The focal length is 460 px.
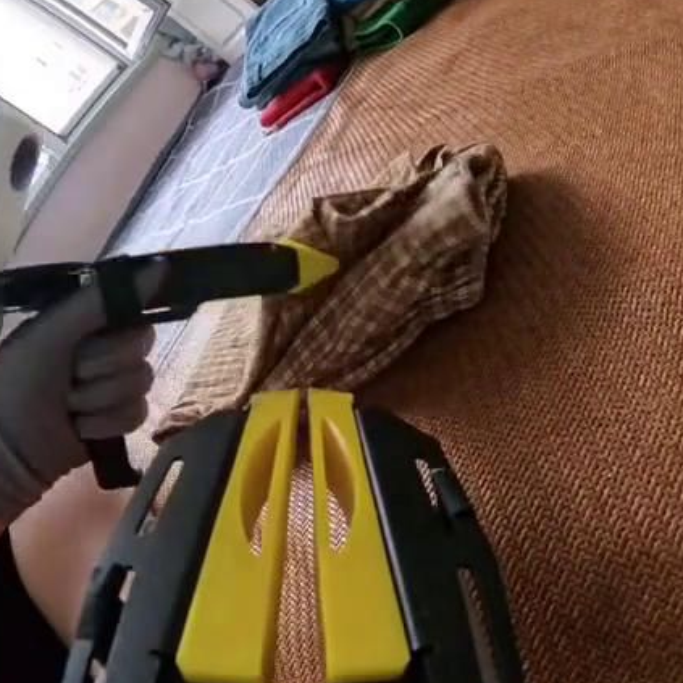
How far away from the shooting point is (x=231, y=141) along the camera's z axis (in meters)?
1.338

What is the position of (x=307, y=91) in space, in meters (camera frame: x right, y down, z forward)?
(-0.069, -0.549, 0.928)

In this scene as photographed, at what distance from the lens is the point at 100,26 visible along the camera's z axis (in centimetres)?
209.1

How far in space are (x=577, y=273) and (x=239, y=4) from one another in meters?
2.191

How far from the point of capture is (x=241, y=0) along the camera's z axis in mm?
1730

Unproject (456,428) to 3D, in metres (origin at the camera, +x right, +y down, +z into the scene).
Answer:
(0.069, 0.050, 0.262)

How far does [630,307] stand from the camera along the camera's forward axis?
0.227 meters

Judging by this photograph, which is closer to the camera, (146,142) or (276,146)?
(276,146)

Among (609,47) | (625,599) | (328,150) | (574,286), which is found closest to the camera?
(625,599)

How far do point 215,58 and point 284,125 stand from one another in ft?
5.597

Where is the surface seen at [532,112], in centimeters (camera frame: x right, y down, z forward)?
(18.1, -22.3, 39.3)

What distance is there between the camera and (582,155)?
319mm

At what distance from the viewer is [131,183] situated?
2.228m

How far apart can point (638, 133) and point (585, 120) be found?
5.7 cm

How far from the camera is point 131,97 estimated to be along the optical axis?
2.183 m

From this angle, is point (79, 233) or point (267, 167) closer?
point (267, 167)

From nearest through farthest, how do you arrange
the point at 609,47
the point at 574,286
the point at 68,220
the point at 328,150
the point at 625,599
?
the point at 625,599 < the point at 574,286 < the point at 609,47 < the point at 328,150 < the point at 68,220

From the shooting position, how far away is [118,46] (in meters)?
2.194

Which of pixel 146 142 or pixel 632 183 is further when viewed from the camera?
pixel 146 142

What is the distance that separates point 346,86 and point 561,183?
67.1 centimetres

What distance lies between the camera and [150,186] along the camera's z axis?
85.37 inches

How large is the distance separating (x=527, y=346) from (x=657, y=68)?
298mm

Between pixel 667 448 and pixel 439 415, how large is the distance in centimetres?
13.4
